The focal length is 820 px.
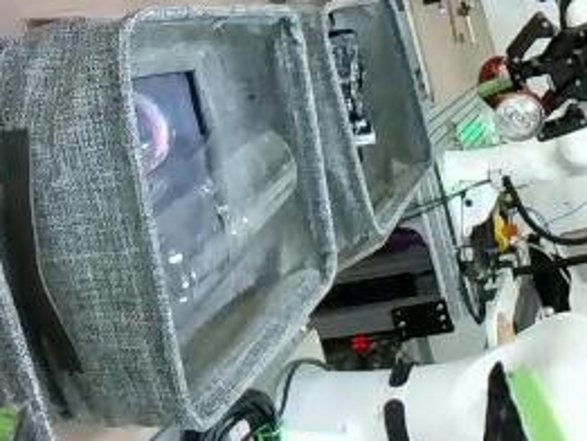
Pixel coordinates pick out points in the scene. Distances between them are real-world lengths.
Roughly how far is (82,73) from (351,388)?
66.1cm

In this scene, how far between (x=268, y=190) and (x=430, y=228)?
145.1 cm

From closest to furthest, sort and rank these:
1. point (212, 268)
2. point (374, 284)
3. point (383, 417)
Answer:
1. point (212, 268)
2. point (383, 417)
3. point (374, 284)

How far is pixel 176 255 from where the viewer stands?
22.63 inches

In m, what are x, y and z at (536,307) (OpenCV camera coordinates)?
(0.871, 0.311, 2.833)

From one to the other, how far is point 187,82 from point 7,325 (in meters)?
0.338

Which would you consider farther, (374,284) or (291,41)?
(374,284)

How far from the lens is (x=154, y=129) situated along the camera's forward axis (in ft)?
1.878

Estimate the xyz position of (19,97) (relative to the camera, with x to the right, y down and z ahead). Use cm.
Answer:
(-13.4, -6.0, 38.2)

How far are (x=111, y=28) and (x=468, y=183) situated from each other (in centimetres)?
175.0

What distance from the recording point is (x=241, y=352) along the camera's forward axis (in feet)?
1.702

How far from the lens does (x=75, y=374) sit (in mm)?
411

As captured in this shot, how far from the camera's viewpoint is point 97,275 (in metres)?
0.386

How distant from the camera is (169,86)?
0.600m

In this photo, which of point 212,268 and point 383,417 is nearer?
point 212,268

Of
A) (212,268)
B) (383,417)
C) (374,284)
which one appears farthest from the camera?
(374,284)

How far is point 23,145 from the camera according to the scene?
37.6 cm

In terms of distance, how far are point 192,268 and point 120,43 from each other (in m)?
0.258

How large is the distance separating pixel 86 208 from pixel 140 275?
41 millimetres

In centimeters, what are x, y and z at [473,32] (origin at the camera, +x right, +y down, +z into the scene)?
(60.8, -62.3, 264.7)

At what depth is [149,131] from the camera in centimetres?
56.3

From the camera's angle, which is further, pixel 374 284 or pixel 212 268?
pixel 374 284

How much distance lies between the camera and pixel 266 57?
0.632m
